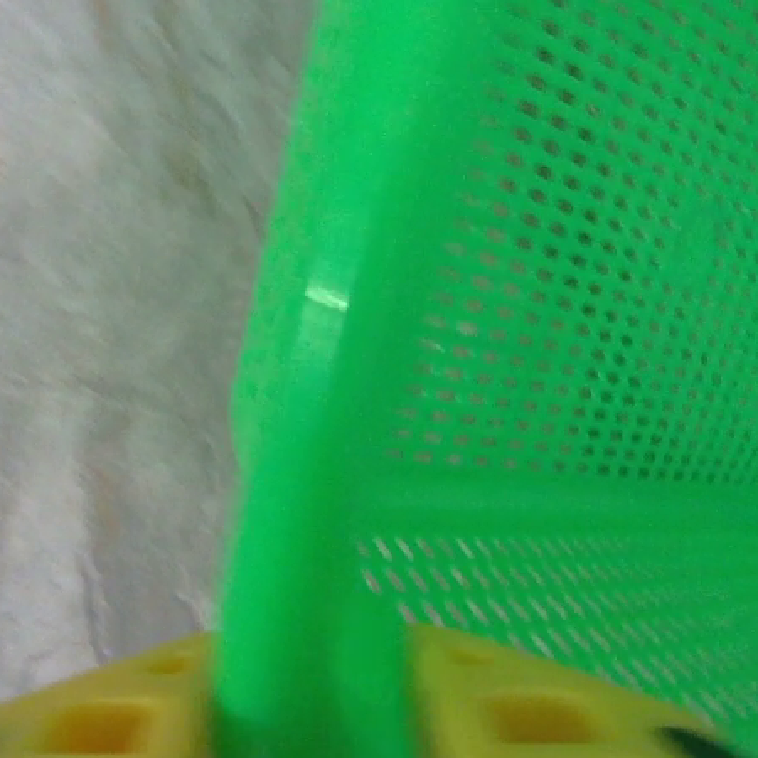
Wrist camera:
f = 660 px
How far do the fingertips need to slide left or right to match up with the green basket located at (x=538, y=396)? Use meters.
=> Right 0.062 m
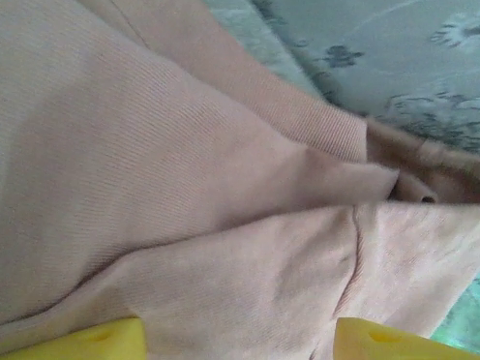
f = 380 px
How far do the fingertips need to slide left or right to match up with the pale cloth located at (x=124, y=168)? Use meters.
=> Left 0.024 m
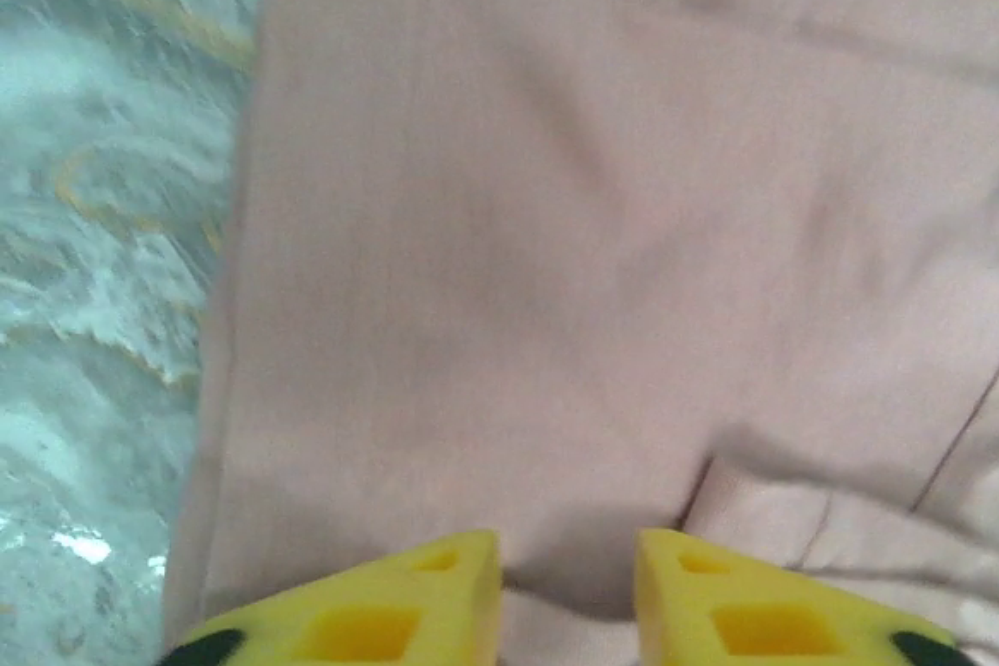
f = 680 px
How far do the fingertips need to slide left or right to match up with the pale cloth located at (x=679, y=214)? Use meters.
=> Right 0.024 m
